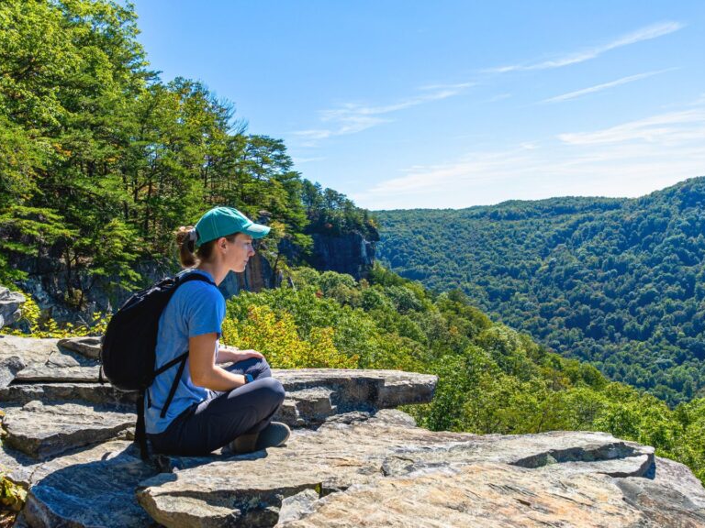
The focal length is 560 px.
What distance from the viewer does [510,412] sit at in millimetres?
22172

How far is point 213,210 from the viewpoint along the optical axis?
141 inches

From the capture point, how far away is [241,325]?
15.2m

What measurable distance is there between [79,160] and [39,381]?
1438cm

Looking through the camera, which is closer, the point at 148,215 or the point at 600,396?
the point at 148,215

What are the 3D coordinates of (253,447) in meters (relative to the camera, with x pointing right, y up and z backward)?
(-0.70, -1.30, -3.95)

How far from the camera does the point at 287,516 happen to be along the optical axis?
9.83 ft

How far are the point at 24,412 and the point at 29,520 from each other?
56.8 inches

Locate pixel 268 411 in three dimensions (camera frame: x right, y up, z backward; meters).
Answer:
(-0.57, -0.99, -3.76)

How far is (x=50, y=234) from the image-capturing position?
14743mm

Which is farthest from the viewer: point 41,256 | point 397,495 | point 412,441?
point 41,256

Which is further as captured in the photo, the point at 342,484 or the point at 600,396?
the point at 600,396

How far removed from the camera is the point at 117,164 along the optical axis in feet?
66.7

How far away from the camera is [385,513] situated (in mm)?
2848

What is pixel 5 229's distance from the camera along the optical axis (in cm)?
1440

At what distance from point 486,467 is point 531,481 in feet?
0.99

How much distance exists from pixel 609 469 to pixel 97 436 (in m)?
3.97

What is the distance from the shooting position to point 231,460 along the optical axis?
3.70m

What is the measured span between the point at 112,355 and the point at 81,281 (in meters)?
16.4

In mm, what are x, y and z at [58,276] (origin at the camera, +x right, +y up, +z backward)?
(-9120, -387, -17356)

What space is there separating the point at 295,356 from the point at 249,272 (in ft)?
73.0

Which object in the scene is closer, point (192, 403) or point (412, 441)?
point (192, 403)

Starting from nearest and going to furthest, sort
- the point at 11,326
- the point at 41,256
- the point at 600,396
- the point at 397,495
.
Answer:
1. the point at 397,495
2. the point at 11,326
3. the point at 41,256
4. the point at 600,396
